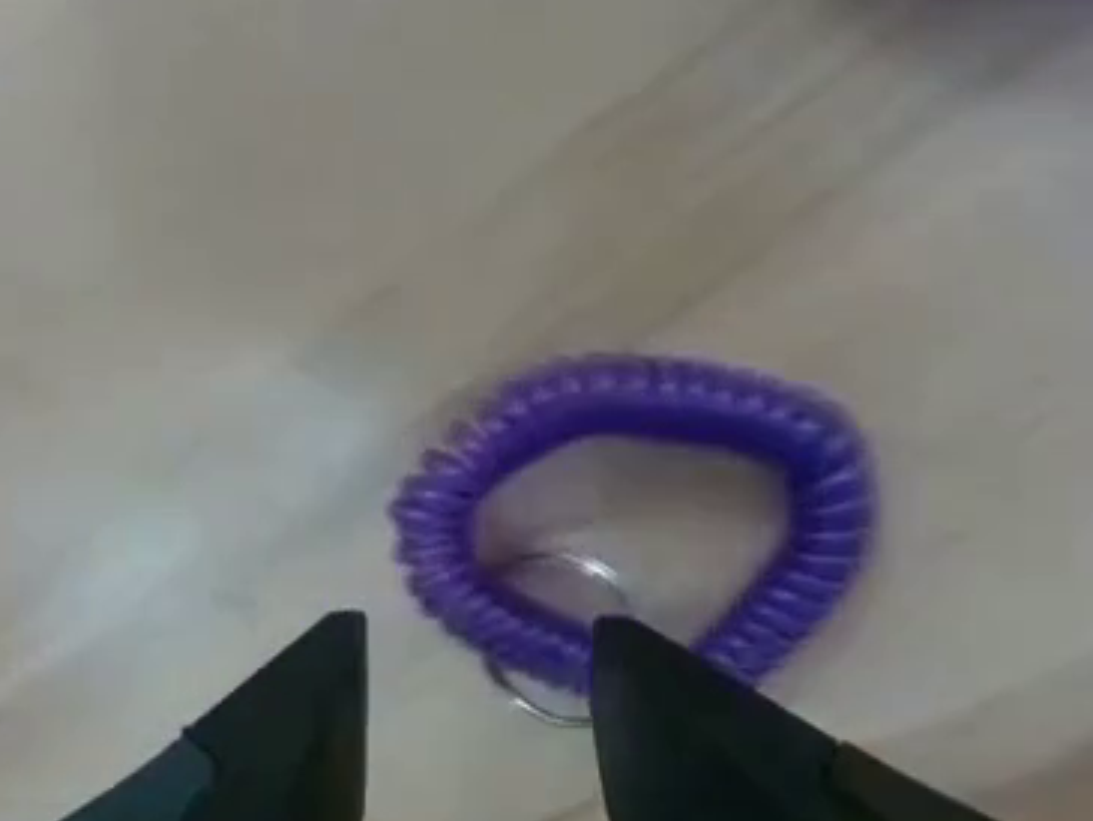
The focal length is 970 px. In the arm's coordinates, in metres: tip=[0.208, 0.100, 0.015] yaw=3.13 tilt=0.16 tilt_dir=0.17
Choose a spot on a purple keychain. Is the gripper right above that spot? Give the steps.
Purple keychain: pixel (636, 543)
Going straight down, the gripper lands at: (507, 614)
Error right in the picture ≈ 0.016 m
Error up in the picture ≈ 0.007 m
Picture right, in the arm's axes = (cos(yaw), sin(yaw)) = (cos(3.13), sin(3.13)) = (-1.000, 0.012)
Picture up, in the arm's axes = (-sin(yaw), cos(yaw)) = (-0.012, -1.000)
Move = error right × picture right + error up × picture up = 0.016 × (-1.000, 0.012) + 0.007 × (-0.012, -1.000) = (-0.016, -0.007) m
Goal = tip + move = (0.208, 0.100) + (-0.016, -0.007) = (0.192, 0.093) m
Distance to move = √((-0.016)² + (-0.007)²) = 0.017 m
Lined up (within 0.02 m)? 0.017 < 0.02, so yes
